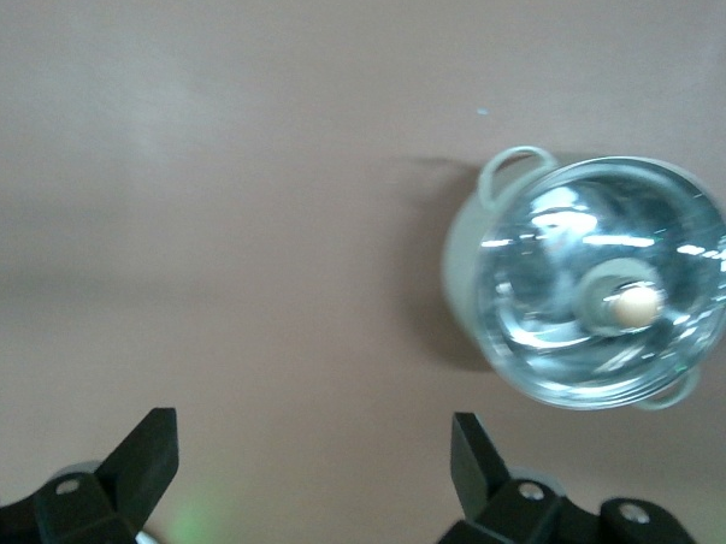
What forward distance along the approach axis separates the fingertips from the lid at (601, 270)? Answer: 26.2cm.
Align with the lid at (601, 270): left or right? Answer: Right.
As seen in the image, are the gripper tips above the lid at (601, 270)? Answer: No.
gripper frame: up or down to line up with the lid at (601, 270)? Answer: Up.
